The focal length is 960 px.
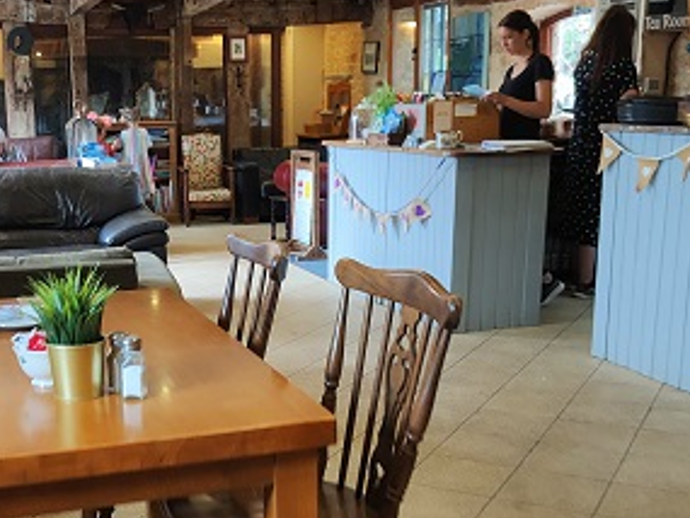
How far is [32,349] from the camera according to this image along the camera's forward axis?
5.52ft

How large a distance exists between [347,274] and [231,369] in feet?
1.29

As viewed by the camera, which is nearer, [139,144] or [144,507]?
[144,507]

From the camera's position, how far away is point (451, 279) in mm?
5201

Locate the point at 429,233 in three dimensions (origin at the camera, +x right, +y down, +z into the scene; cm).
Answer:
(46, -13, 543)

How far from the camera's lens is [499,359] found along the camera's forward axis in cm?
474

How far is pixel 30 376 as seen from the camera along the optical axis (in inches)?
66.0

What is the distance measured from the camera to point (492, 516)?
2913 mm

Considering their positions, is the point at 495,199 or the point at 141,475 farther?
the point at 495,199

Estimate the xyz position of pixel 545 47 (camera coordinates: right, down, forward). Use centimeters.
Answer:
(164, -173, 842)

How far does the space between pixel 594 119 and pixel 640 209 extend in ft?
5.22

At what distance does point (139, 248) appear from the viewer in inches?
221

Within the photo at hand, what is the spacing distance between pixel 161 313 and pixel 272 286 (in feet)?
0.99

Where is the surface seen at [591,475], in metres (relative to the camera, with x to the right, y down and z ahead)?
(0.83, 0.74, 3.27)

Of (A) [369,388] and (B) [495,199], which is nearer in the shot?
(A) [369,388]

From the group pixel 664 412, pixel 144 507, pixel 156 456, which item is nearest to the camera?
pixel 156 456

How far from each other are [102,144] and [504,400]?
247 inches

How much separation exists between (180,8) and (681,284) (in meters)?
7.93

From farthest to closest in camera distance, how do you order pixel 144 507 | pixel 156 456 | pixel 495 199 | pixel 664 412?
pixel 495 199 > pixel 664 412 > pixel 144 507 > pixel 156 456

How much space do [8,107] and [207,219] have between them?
2.65 m

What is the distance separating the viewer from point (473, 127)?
575 centimetres

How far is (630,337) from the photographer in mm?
4566

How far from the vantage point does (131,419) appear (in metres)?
1.45
